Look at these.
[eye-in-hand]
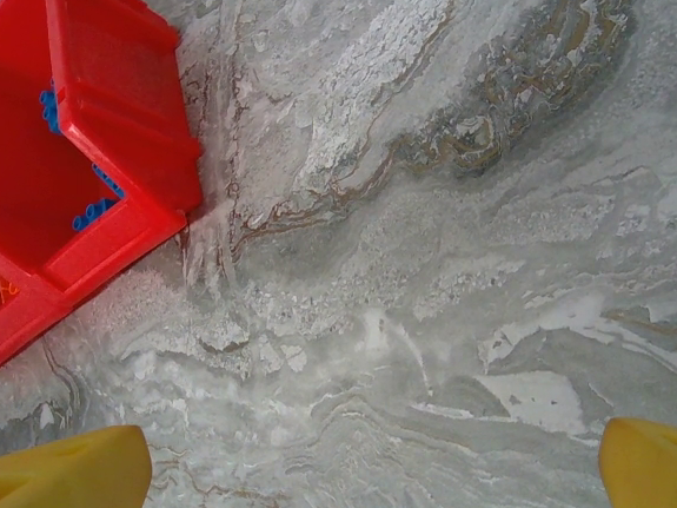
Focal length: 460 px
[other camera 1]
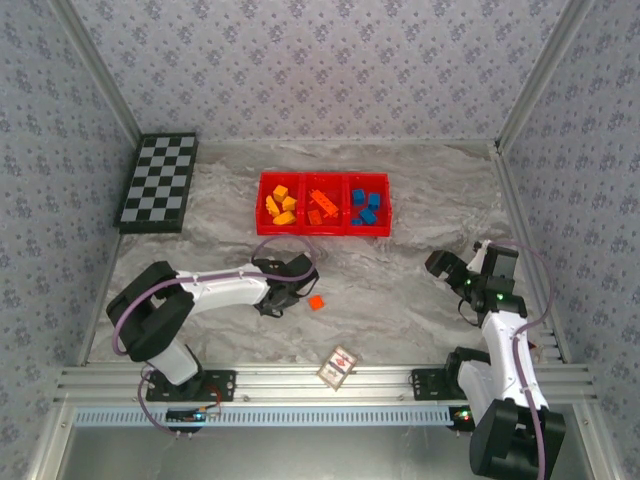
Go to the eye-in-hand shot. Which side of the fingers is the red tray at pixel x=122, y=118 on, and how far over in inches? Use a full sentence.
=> The lateral shift required before the jaws line up with the red tray at pixel x=122, y=118 is 4.9 in to the left.
